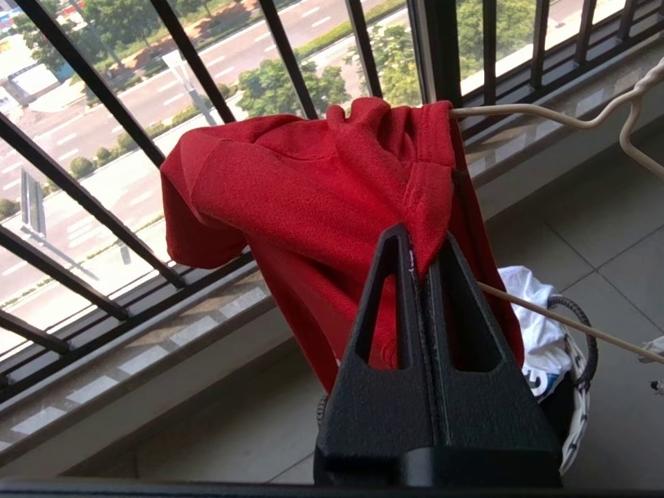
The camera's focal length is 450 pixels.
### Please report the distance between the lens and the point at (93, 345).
The depth is 38.1 inches.

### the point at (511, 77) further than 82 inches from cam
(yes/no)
no

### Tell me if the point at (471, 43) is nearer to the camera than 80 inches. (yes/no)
yes

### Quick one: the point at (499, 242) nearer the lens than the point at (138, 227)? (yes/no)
no

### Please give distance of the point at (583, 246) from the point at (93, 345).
approx 46.7 inches

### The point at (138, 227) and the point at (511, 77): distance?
34.5 inches

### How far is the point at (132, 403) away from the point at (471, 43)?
Roughly 41.6 inches.

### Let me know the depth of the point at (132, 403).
Depth: 39.9 inches.

